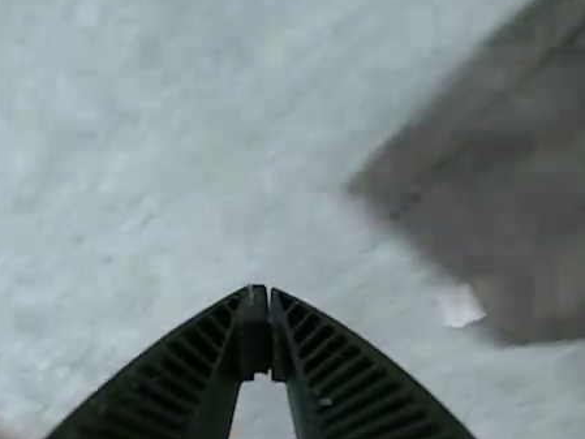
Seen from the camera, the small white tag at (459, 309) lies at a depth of 0.24 metres.
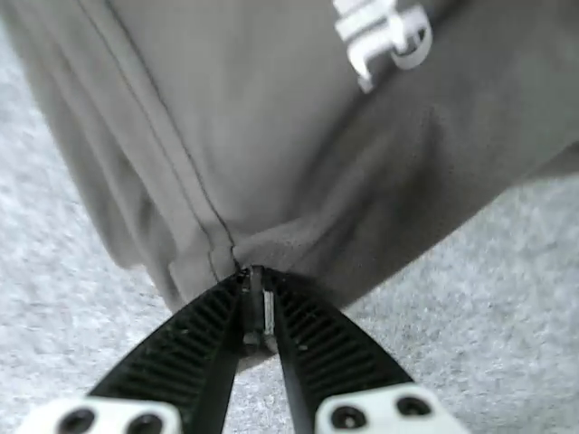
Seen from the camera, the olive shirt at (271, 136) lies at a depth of 0.13 metres.
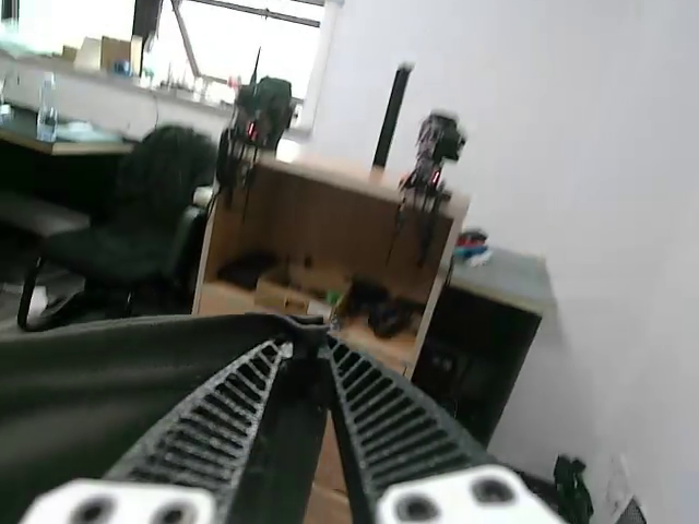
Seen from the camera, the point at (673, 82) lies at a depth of 1.17 metres.
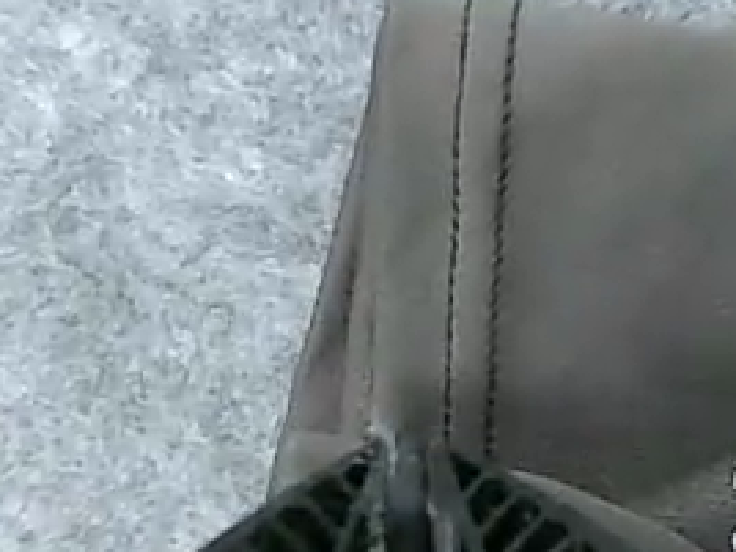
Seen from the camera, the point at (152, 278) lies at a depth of 0.20 metres.
